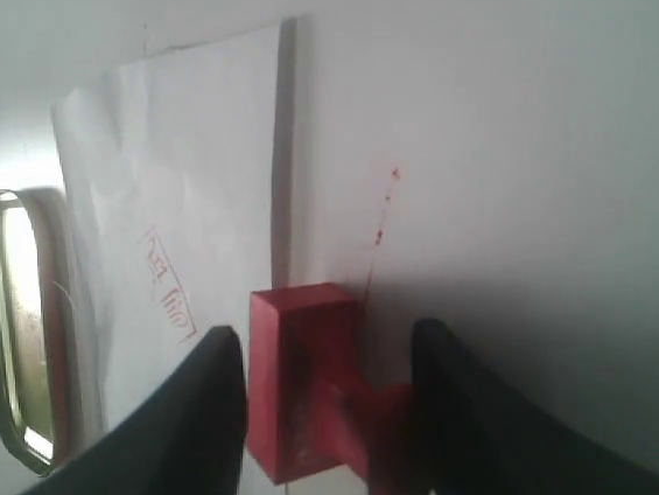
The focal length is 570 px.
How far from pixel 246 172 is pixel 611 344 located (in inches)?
4.03

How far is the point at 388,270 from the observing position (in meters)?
0.139

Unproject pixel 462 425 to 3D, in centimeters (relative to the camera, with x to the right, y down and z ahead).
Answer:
(1.9, 2.5, 8.3)

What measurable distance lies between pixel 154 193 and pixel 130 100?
0.113 ft

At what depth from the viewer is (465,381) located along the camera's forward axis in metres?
0.095

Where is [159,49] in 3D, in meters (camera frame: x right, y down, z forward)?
(-0.056, -0.065, 0.187)

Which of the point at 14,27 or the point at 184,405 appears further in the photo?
the point at 14,27

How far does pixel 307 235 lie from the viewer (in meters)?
0.154

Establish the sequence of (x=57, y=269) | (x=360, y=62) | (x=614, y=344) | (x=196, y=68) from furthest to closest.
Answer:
(x=57, y=269) > (x=196, y=68) > (x=360, y=62) > (x=614, y=344)

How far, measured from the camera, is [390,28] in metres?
0.130

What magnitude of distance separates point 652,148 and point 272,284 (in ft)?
0.326

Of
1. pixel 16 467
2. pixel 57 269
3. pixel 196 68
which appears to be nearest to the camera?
pixel 196 68

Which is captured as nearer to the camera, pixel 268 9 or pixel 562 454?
pixel 562 454

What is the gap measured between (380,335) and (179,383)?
60 millimetres

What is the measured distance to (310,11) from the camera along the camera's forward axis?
14.3 cm

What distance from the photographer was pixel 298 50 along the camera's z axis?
5.80 inches

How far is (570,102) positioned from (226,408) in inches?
3.34

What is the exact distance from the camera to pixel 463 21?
119 mm

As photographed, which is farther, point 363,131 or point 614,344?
point 363,131

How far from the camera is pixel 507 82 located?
0.115 metres

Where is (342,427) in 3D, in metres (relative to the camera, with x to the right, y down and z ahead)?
(0.002, 0.035, 0.112)

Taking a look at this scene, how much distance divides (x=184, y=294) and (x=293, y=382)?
79mm

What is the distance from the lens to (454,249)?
0.417 feet
